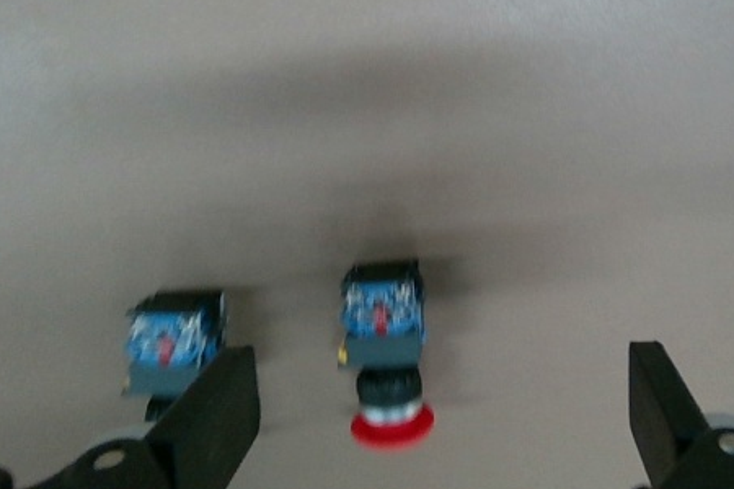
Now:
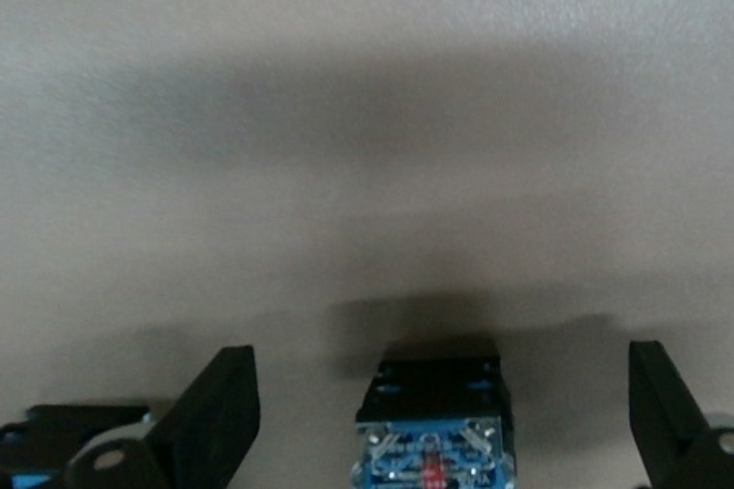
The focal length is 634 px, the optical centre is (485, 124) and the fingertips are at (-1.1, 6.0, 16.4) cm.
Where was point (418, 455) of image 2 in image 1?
[376, 304]
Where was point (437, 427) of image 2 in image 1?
[382, 288]
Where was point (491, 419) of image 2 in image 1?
[408, 282]
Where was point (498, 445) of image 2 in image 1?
[418, 299]
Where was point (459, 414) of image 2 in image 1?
[392, 280]
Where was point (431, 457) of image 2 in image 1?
[378, 304]
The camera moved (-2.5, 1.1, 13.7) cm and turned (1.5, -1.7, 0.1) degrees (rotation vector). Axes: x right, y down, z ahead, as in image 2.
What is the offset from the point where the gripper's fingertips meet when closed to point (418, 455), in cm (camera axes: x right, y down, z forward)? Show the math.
Match in image 1: (376, 304)
Lens distortion: small
With the camera's turn undone = (376, 304) rotated by (-1.5, 1.7, -0.1) degrees = (395, 321)
Parallax in y = 321 - 455 = -134 px
Pixels from centre = 321 - 124 = 197 px
Depth = (focal length · move down - pixels from centre · move ahead) / parallax = (634 · 1.1 - 197 · 13.7) / (-134) = (697.4 - 2698.9) / (-134) = -2001.5 / (-134) = 14.9 cm
Right of the camera = (x - centre x) · depth / focal length = (418 - 485) · 14.9 / 634 = -1.6 cm
Down from the camera = (y - centre y) · depth / focal length = (455 - 124) · 14.9 / 634 = 7.8 cm
Offset = (right, down, depth) - fingertips = (-1.6, 7.8, 14.9) - (-1.1, 6.0, 16.4) = (-0.5, 1.8, -1.5) cm
Would the fingertips close on that exact spot? maybe
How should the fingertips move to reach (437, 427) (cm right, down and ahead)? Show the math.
Match in image 1: (382, 288)
Lens distortion: small
With the camera's turn undone = (382, 288) rotated by (-1.5, 1.7, -0.1) degrees = (401, 305)
Parallax in y = 305 - 427 = -122 px
Pixels from centre = 305 - 124 = 181 px
Depth = (focal length · move down - pixels from centre · move ahead) / parallax = (634 · 1.1 - 181 · 13.7) / (-122) = (697.4 - 2479.7) / (-122) = -1782.3 / (-122) = 14.6 cm
Right of the camera = (x - centre x) · depth / focal length = (437 - 485) · 14.6 / 634 = -1.1 cm
Down from the camera = (y - centre y) · depth / focal length = (427 - 124) · 14.6 / 634 = 7.0 cm
Offset = (right, down, depth) - fingertips = (-1.1, 7.0, 14.6) - (-1.1, 6.0, 16.4) = (0.0, 1.0, -1.8) cm
Would the fingertips close on that exact spot? yes
